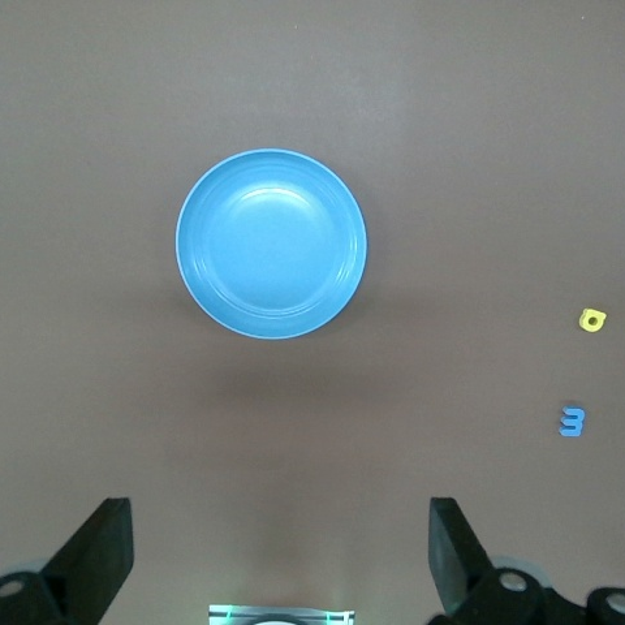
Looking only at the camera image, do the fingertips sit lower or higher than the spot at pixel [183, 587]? higher
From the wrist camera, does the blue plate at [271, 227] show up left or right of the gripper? left
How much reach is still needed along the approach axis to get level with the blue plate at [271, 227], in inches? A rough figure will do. 15
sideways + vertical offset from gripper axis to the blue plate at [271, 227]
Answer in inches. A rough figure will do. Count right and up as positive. [-1, 5]
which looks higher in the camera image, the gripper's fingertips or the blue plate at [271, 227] the blue plate at [271, 227]
